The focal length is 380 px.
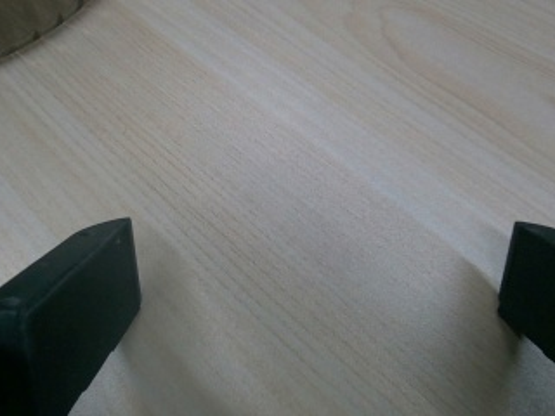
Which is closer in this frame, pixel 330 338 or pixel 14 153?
pixel 330 338

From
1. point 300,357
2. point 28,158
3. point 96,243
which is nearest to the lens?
point 96,243

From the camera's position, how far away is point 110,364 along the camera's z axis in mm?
92

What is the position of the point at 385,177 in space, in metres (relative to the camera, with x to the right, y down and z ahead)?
(0.033, -0.009, 0.114)

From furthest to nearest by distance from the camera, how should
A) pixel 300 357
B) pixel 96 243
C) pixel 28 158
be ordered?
pixel 28 158 → pixel 300 357 → pixel 96 243

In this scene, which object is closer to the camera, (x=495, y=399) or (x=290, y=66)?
(x=495, y=399)

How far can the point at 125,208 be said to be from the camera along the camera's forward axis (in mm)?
111

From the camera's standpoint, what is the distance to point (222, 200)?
11.2 centimetres

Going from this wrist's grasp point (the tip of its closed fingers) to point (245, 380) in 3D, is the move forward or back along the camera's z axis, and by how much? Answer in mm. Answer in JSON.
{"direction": "back", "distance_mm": 22}

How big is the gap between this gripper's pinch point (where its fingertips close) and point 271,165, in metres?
0.024

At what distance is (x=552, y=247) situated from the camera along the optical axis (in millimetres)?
69

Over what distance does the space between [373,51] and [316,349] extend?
107 mm

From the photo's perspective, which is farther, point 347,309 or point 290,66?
point 290,66

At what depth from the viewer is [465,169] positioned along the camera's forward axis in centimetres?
11.5

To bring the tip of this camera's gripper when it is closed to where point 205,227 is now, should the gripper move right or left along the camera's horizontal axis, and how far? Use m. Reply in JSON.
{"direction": "left", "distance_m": 0.031}

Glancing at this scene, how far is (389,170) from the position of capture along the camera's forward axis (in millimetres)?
115

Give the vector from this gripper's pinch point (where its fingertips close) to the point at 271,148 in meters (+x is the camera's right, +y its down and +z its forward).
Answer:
(-0.013, -0.025, 0.008)

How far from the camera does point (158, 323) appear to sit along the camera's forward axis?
3.79 inches

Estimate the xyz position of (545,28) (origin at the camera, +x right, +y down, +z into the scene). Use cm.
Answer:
(10.4, -7.0, 14.3)

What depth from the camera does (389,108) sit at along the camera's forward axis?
0.415 ft

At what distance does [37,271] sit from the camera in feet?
0.204

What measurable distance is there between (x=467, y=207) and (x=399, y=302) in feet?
0.120

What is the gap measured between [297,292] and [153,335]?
0.124 ft

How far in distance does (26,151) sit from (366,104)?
4.40 inches

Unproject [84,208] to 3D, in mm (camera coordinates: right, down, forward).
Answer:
(-57, 0, 111)

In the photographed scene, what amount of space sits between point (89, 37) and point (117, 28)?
0.011m
